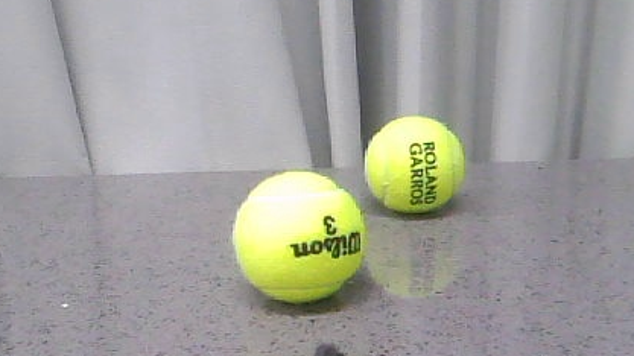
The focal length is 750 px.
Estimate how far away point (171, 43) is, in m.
0.602
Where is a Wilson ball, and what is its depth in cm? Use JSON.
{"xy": [300, 238], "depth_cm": 35.0}
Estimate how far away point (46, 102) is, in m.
0.628
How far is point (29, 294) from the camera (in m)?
0.413
